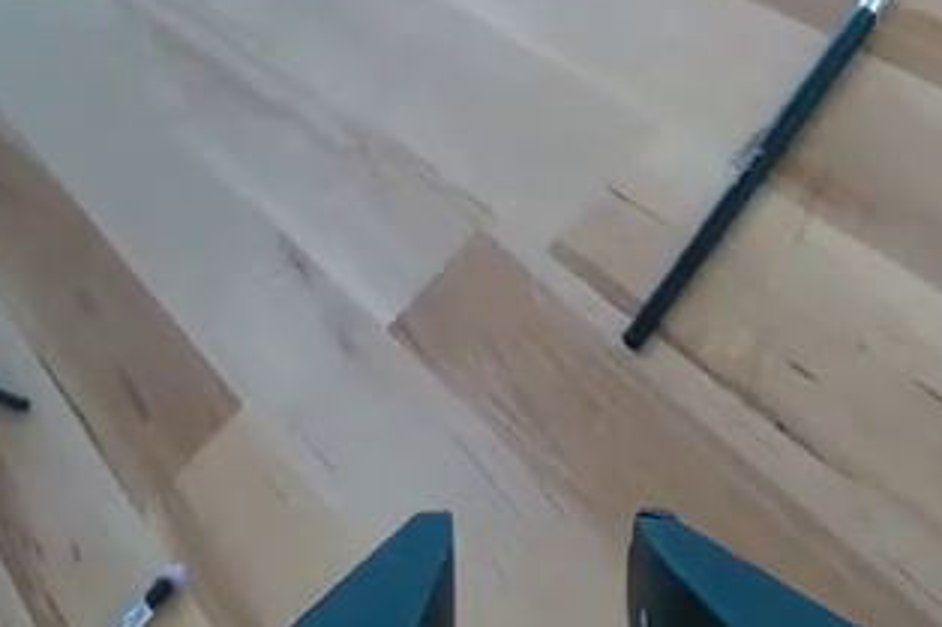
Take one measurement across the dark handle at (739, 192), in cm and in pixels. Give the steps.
Physical size ~ 10.6 cm
Edges: (629, 347), (868, 13)
Apparent size = sqrt((868 - 629)**2 + (347 - 13)**2) = 411 px
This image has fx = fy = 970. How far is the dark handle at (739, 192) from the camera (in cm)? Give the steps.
Distance from the camera = focal length * physical size / apparent size = 970 * 10.6 / 411 = 25.0 cm
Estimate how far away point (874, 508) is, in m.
0.201
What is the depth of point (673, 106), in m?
0.262
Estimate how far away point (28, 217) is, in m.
0.359
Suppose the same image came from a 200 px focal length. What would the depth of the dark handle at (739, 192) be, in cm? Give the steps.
Distance from the camera = focal length * physical size / apparent size = 200 * 10.6 / 411 = 5.2 cm
